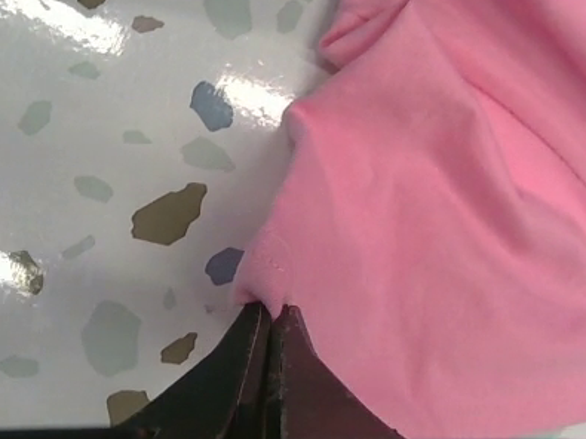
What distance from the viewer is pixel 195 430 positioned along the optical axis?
0.072 meters

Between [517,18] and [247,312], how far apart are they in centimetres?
13.5

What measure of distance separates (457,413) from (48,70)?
0.584ft

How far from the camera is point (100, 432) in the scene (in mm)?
34

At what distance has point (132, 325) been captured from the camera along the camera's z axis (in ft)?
0.602

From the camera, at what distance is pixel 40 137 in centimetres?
17.1

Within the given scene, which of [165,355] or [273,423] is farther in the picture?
[165,355]

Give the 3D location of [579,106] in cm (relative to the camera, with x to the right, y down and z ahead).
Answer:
(10.1, -4.0, 20.1)

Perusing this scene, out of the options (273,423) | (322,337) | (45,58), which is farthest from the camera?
(322,337)

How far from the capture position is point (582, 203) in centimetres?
21.0

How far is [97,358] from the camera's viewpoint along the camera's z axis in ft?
0.597

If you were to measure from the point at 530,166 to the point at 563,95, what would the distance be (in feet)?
0.089

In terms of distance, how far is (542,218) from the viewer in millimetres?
202

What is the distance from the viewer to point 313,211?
18.7cm

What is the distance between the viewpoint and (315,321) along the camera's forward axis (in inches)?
7.49

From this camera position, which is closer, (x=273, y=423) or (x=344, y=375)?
(x=273, y=423)

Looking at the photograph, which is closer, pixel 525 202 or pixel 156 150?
pixel 156 150

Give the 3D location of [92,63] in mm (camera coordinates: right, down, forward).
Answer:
(-59, -46, 172)

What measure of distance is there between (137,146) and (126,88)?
0.018 metres

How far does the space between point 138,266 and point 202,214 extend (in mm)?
26

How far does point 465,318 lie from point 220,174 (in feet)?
0.325

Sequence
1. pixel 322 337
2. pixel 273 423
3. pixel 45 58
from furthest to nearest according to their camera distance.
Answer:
pixel 322 337 → pixel 45 58 → pixel 273 423

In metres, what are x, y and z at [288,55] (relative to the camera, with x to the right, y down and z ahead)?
(-0.001, -0.053, 0.186)
